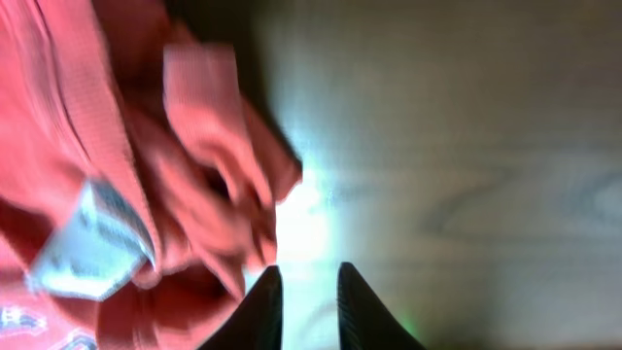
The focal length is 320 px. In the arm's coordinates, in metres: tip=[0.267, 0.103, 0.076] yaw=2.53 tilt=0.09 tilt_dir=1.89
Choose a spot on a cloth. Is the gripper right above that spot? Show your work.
Cloth: at (126, 112)
Going straight down, the gripper lands at: (296, 161)
Gap right in the picture: about -0.059 m
Gap up in the picture: about 0.043 m
Picture right, in the arm's axes = (cos(yaw), sin(yaw)) = (cos(2.53), sin(2.53)) = (-0.819, 0.574)
Picture up, in the arm's axes = (-sin(yaw), cos(yaw)) = (-0.574, -0.819)
Move = gap right * picture right + gap up * picture up = -0.059 * (-0.819, 0.574) + 0.043 * (-0.574, -0.819) = (0.024, -0.069) m
New position = tip + move = (0.267, 0.103) + (0.024, -0.069) = (0.291, 0.034) m
Distance to move = sqrt(0.024^2 + (-0.069)^2) = 0.073 m
Lined up (within 0.02 m)? 0.073 >= 0.02, so no
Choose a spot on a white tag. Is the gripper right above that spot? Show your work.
White tag: at (93, 253)
Going straight down, the gripper lands at: (296, 161)
Gap right in the picture: about -0.081 m
Gap up in the picture: about -0.009 m
Picture right, in the arm's axes = (cos(yaw), sin(yaw)) = (cos(2.53), sin(2.53)) = (-0.819, 0.574)
Picture up, in the arm's axes = (-sin(yaw), cos(yaw)) = (-0.574, -0.819)
Move = gap right * picture right + gap up * picture up = -0.081 * (-0.819, 0.574) + (-0.009) * (-0.574, -0.819) = (0.072, -0.039) m
New position = tip + move = (0.267, 0.103) + (0.072, -0.039) = (0.339, 0.064) m
Distance to move = sqrt(0.072^2 + (-0.039)^2) = 0.082 m
Lined up (within 0.02 m)? 0.082 >= 0.02, so no
